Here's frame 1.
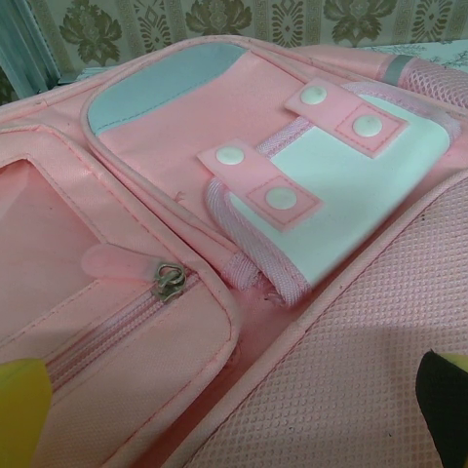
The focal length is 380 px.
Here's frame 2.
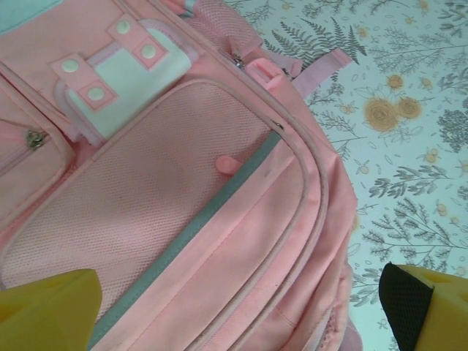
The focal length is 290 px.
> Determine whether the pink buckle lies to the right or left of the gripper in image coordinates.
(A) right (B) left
(B)
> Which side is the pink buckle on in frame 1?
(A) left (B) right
(B)
